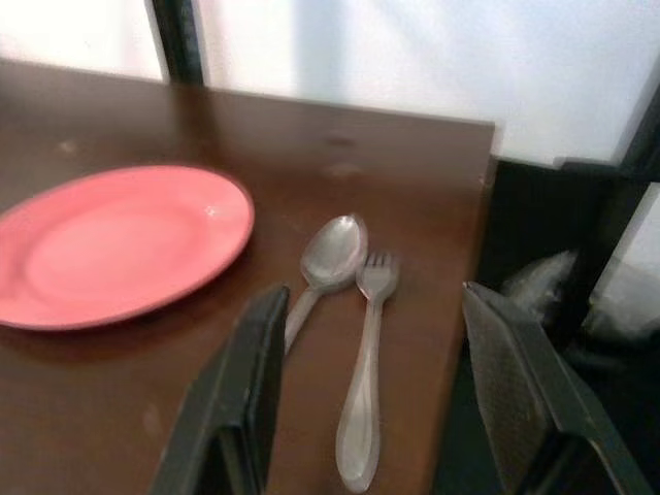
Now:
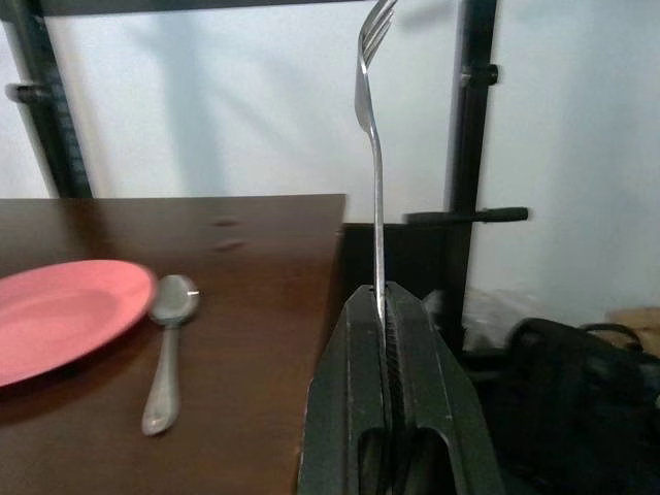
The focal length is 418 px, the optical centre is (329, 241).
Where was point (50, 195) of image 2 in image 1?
[161, 74]
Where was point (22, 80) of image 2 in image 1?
out of view
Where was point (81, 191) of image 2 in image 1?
[193, 74]
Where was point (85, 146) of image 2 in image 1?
[200, 23]
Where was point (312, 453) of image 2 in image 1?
on the gripper
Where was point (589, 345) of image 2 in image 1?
out of view
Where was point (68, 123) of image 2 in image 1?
out of view
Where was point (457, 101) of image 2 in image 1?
out of view
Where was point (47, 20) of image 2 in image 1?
out of view
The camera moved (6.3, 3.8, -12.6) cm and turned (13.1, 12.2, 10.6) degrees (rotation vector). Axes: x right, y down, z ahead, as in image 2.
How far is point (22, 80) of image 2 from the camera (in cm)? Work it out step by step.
Same point in image 1: out of view, so can't triangulate
Estimated depth ~ 84.6 cm
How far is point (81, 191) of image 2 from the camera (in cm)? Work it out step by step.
Same point in image 1: (193, 74)
Lens distortion: small
With the camera's turn undone = (193, 74) rotated by (-13.1, -12.2, -10.6) degrees = (75, 203)
Shift in y = 203 - 191 = 12 px
Pixels from centre = 203 - 241 = -38 px
Depth = (focal length * move down - pixels from centre * move ahead) / shift = (418 * 3.8 - (-38) * (-12.6)) / 12 = (1588.4 - 478.8) / 12 = 1109.6 / 12 = 92.5 cm
